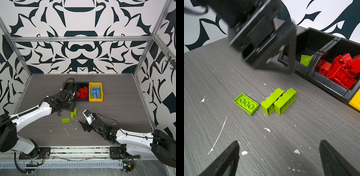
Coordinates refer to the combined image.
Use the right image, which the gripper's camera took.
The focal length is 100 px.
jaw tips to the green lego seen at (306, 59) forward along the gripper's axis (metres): 0.259
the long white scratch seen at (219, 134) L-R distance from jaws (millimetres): left by 135
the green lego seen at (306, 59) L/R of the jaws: right
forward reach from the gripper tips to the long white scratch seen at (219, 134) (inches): 3.8
